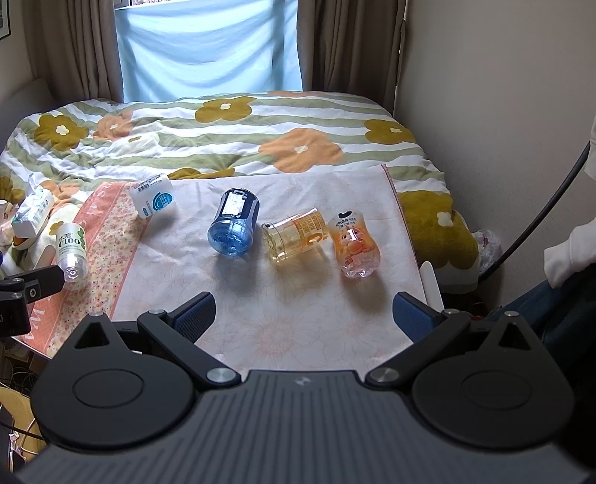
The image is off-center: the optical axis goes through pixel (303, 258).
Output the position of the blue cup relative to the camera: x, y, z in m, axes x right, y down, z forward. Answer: (-0.091, -0.004, 0.367)
